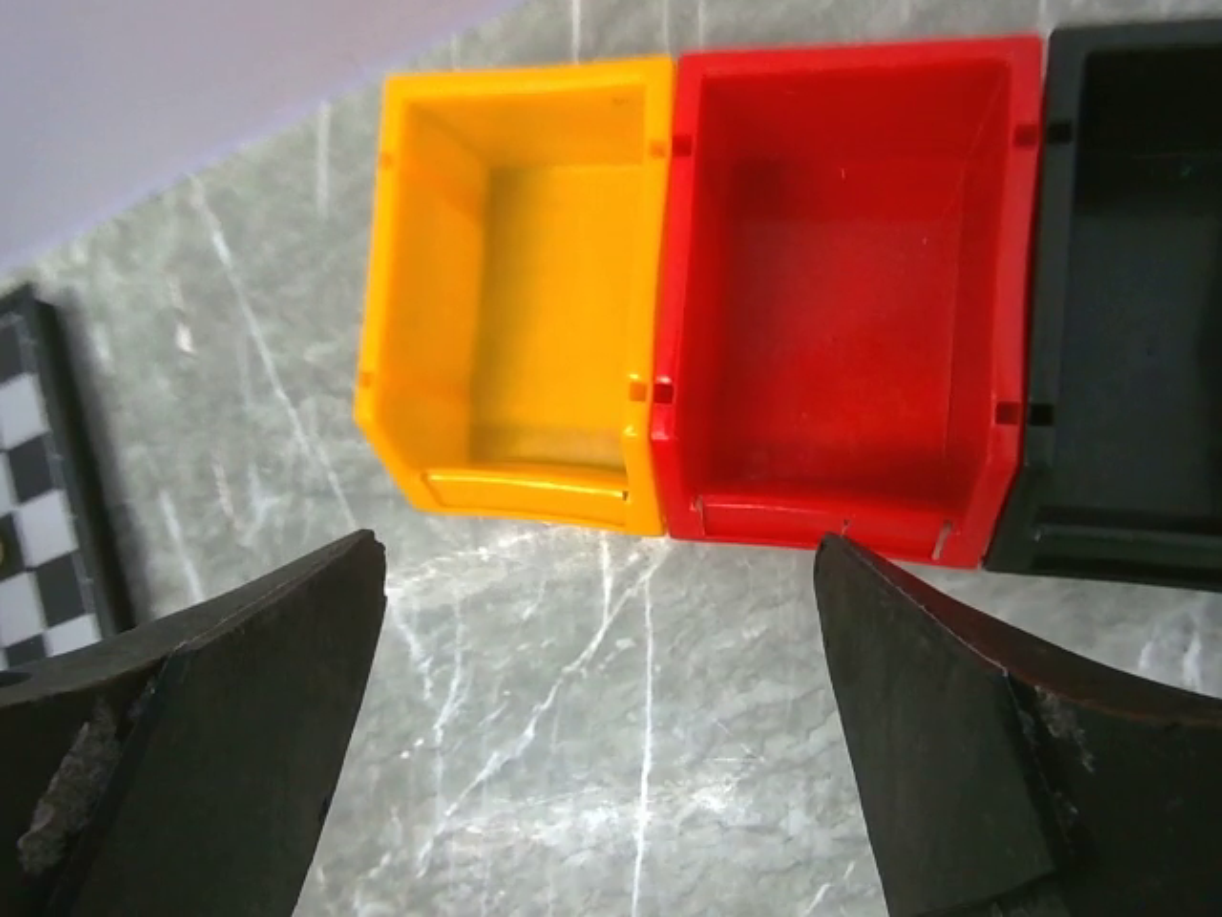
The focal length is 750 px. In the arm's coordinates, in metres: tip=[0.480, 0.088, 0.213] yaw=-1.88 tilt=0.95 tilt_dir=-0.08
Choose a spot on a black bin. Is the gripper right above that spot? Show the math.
Black bin: pixel (1117, 486)
Where the gripper would land: (731, 517)
Gap right in the picture ≈ 0.147 m
Gap up in the picture ≈ 0.012 m
Picture right, in the arm's axes = (cos(yaw), sin(yaw)) = (cos(-1.88), sin(-1.88)) = (-0.304, -0.953)
Picture up, in the arm's axes = (-sin(yaw), cos(yaw)) = (0.953, -0.304)
Move = gap right · picture right + gap up · picture up = 0.147 · (-0.304, -0.953) + 0.012 · (0.953, -0.304) = (-0.033, -0.144) m
Target = tip + move = (0.480, 0.088) + (-0.033, -0.144) = (0.447, -0.056) m
Distance to move = √((-0.033)² + (-0.144)²) = 0.148 m
Lined up (within 0.02 m)? 0.148 ≥ 0.02, so no
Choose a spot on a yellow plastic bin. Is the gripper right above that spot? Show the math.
Yellow plastic bin: pixel (506, 342)
Where the gripper would land: (731, 517)
Gap right in the picture ≈ -0.115 m
Gap up in the picture ≈ 0.082 m
Picture right, in the arm's axes = (cos(yaw), sin(yaw)) = (cos(-1.88), sin(-1.88)) = (-0.304, -0.953)
Picture up, in the arm's axes = (-sin(yaw), cos(yaw)) = (0.953, -0.304)
Move = gap right · picture right + gap up · picture up = -0.115 · (-0.304, -0.953) + 0.082 · (0.953, -0.304) = (0.113, 0.085) m
Target = tip + move = (0.480, 0.088) + (0.113, 0.085) = (0.593, 0.173) m
Distance to move = √(0.113² + 0.085²) = 0.141 m
Lined up (within 0.02 m)? 0.141 ≥ 0.02, so no
